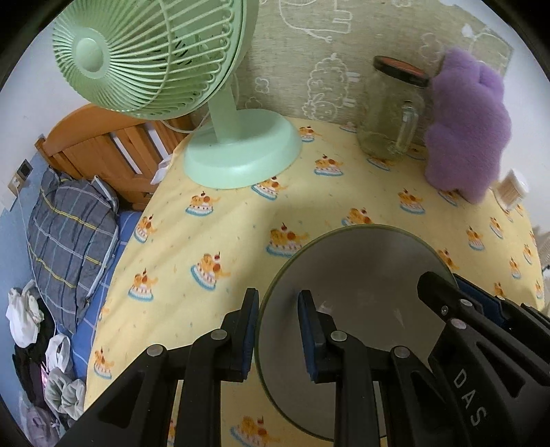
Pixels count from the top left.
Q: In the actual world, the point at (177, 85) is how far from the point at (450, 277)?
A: roughly 221 mm
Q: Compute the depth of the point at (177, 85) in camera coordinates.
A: It's roughly 107 mm from the lens.
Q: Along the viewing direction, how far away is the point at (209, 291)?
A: I'd say 190 mm.
